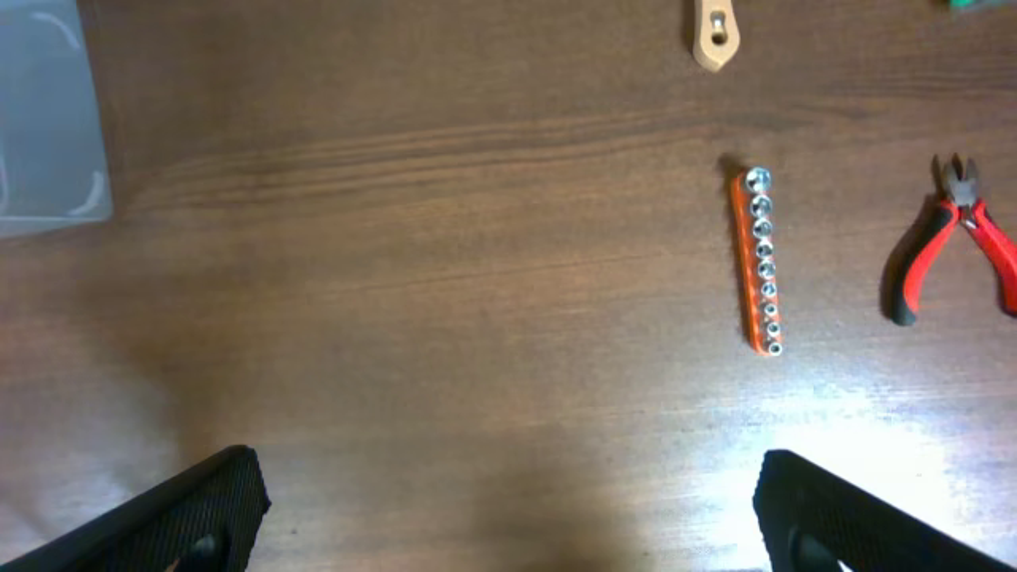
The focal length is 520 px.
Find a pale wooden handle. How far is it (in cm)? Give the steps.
Location: (719, 38)
Edge pixels: (696, 35), (739, 35)
Apparent size = 739 - 696 = 43 px
Actual size ≈ 2.7 cm
Distance from the camera = focal length · actual size / apparent size = 520 · 2.7 / 43 = 32.7 cm
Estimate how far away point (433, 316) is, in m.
0.363
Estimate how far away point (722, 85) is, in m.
0.341
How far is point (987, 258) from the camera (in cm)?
33.2
